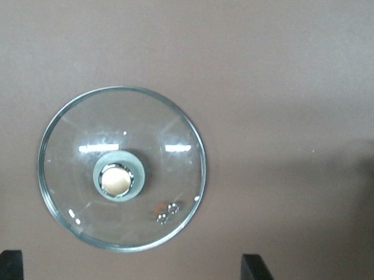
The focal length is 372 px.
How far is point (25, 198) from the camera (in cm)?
54.5
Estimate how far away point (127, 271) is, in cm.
55.2
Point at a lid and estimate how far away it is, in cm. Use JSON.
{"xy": [122, 171], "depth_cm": 47.3}
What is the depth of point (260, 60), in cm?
50.6
